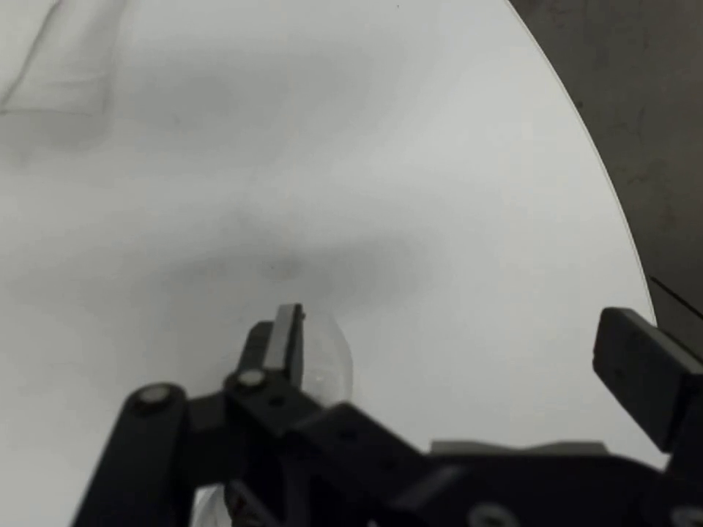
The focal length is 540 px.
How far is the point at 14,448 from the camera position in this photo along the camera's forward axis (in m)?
0.263

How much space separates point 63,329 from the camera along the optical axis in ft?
0.867

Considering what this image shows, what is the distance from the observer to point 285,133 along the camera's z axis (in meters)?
0.273

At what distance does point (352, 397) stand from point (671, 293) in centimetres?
108.9

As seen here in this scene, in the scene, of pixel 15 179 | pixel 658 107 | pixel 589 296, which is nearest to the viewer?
pixel 15 179

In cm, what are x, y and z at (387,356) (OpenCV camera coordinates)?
(1.8, 4.8, 28.1)

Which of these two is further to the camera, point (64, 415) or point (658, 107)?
point (658, 107)

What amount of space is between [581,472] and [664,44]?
131.7cm

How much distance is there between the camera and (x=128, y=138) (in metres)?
0.266

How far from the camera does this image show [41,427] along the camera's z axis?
0.867 ft

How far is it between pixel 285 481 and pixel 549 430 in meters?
0.234

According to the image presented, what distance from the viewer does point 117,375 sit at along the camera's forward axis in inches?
10.52

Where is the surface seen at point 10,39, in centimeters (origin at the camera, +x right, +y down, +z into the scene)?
(-15.5, -10.2, 24.3)

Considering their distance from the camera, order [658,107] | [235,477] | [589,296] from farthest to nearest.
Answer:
1. [658,107]
2. [589,296]
3. [235,477]

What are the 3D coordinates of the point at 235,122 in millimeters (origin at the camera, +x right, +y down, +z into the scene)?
(-59, -71, 270)

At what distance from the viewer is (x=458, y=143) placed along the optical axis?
0.282 meters

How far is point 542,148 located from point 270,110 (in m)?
0.144

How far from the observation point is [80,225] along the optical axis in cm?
26.4

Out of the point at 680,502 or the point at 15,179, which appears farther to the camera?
the point at 15,179

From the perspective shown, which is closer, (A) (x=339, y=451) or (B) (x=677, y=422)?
(A) (x=339, y=451)

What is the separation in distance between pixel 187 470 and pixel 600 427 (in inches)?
10.35

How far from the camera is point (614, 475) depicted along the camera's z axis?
0.092m

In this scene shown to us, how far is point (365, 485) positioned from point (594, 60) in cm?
125.6
